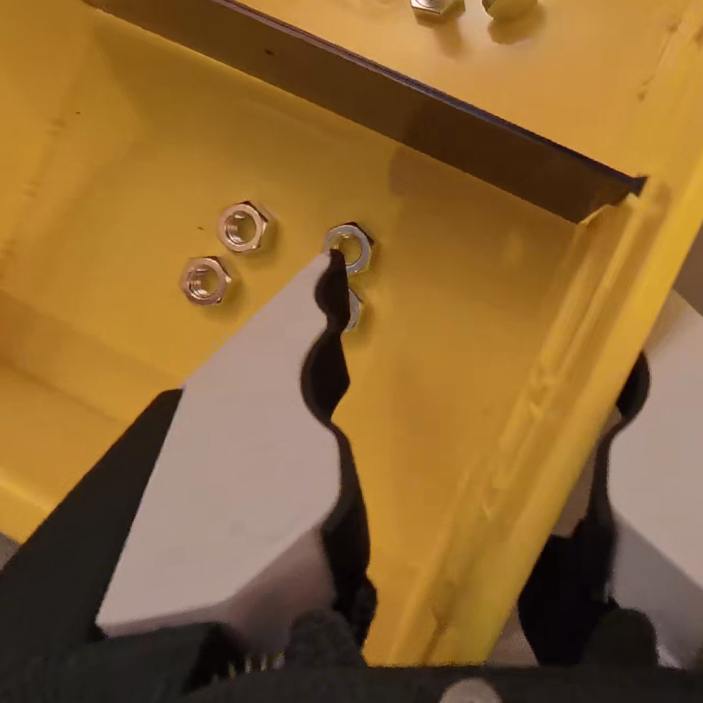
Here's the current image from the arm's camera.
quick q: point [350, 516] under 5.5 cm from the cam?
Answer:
No
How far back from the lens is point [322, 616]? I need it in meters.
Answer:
About 0.064 m from the camera.
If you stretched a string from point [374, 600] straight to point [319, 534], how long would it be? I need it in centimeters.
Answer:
About 14.3 cm apart.
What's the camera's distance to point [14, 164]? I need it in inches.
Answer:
Depth: 8.9 in.
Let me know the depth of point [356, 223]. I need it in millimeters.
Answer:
The depth is 196 mm.
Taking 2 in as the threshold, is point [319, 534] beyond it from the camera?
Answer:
Yes
